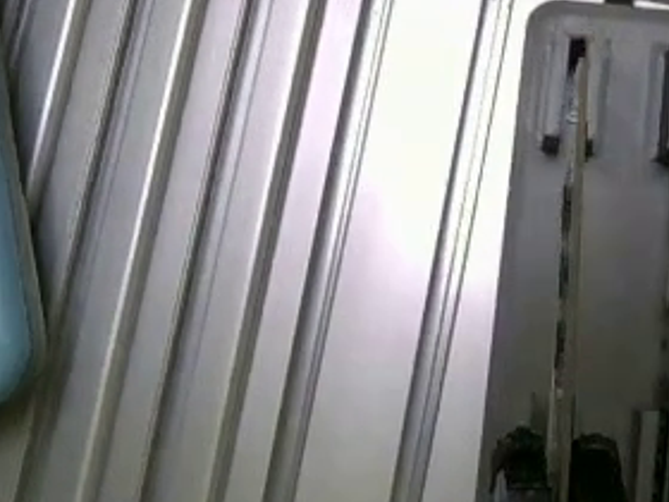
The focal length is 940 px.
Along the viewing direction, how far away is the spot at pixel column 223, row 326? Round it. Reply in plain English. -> The camera is 12 inches from the spot at pixel column 223, row 326.
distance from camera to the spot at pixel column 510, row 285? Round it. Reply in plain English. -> Approximately 11 inches.
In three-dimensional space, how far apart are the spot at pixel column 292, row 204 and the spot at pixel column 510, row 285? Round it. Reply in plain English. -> Looks like 3 inches.
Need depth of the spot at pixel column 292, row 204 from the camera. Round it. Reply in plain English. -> It's roughly 12 inches from the lens.
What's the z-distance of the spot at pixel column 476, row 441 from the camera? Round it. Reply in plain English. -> Roughly 12 inches.
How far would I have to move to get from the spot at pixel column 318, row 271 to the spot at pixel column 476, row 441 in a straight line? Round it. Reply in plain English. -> ~3 inches
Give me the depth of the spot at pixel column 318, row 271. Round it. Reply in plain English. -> 12 inches.
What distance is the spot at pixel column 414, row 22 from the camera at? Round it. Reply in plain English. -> It's about 12 inches away.
